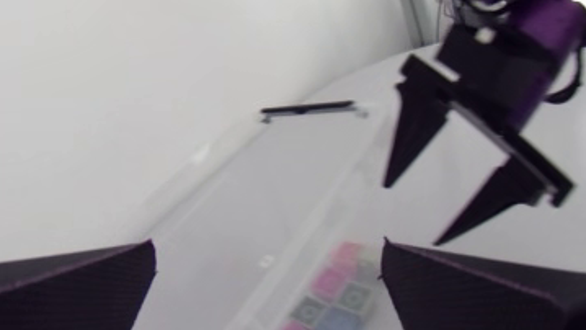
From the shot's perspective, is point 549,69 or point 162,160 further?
point 162,160

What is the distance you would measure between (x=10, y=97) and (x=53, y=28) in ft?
0.417

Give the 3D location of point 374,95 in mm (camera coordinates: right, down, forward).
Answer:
(174, -145, 761)

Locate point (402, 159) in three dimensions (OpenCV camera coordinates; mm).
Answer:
(85, -4, 280)

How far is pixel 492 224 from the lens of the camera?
1.210 feet

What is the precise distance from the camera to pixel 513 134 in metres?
0.211

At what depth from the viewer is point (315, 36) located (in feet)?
3.107

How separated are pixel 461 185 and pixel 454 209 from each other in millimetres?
46

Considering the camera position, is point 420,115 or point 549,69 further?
point 420,115

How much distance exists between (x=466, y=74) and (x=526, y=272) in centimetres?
17.5

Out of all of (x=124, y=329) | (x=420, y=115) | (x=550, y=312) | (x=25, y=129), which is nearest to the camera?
(x=550, y=312)

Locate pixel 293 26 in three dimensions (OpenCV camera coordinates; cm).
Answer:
(0.3, -34.3, 87.7)

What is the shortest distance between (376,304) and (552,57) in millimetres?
272

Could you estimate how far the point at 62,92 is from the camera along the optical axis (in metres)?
0.486

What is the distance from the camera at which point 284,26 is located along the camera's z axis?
33.57 inches

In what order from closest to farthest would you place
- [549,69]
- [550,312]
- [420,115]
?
[550,312], [549,69], [420,115]

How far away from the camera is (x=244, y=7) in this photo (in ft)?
2.467

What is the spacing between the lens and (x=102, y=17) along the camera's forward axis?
0.519m

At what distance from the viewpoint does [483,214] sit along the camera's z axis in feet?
0.716

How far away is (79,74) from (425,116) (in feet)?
1.670

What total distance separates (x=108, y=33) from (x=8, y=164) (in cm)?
26.8

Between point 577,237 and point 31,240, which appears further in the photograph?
point 31,240

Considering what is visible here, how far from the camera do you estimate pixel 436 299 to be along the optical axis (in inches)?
3.03
